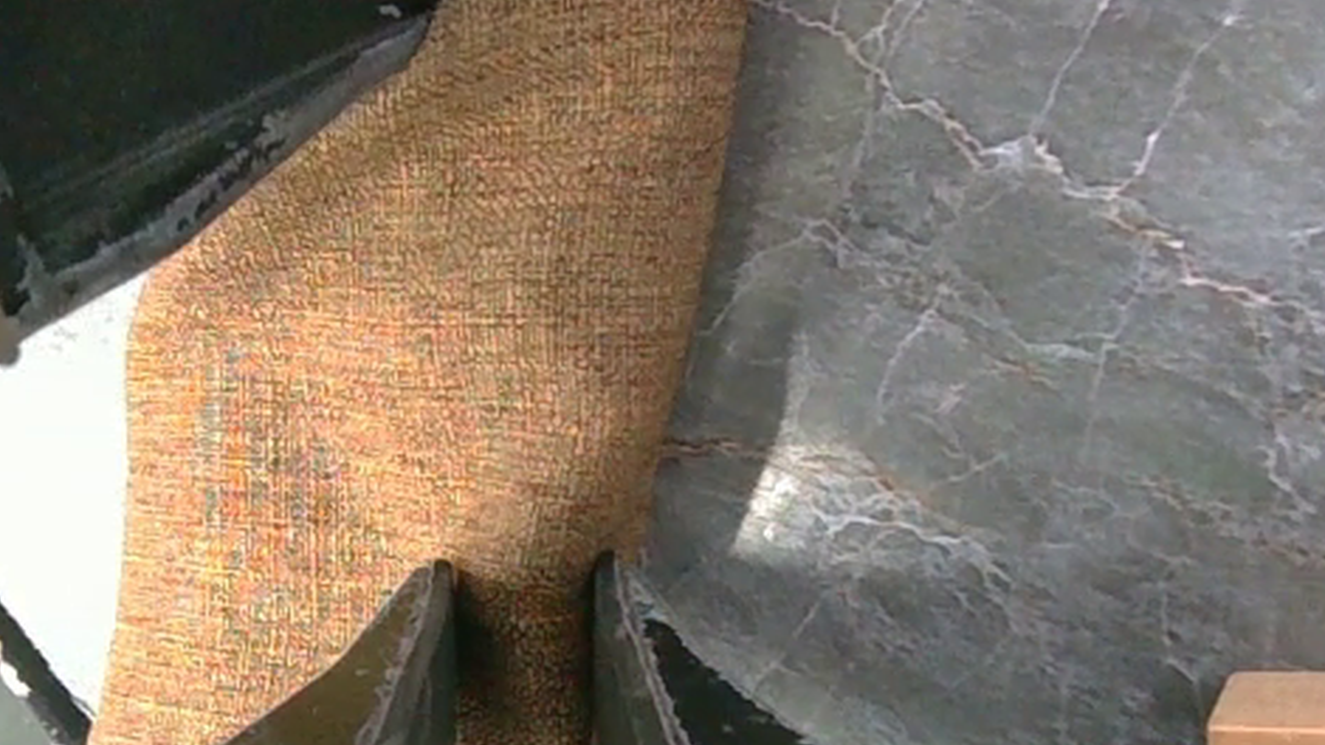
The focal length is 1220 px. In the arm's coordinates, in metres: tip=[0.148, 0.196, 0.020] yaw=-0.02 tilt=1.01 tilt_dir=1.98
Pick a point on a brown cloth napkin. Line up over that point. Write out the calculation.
Brown cloth napkin: pixel (407, 342)
Spot straight below the gripper: (525, 590)
Gap right in the image: about -0.010 m
Gap up in the image: about 0.030 m
Image right, in the arm's axes = (cos(yaw), sin(yaw)) = (cos(-0.02), sin(-0.02)) = (1.000, -0.020)
Image up, in the arm's axes = (-sin(yaw), cos(yaw)) = (0.020, 1.000)
Move = gap right * image right + gap up * image up = -0.010 * (1.000, -0.020) + 0.030 * (0.020, 1.000) = (-0.009, 0.030) m
Goal = tip + move = (0.148, 0.196) + (-0.009, 0.030) = (0.139, 0.226) m
Distance to move = sqrt((-0.009)^2 + 0.030^2) = 0.031 m
Lined up to begin with (within 0.02 m)? 0.031 >= 0.02, so no
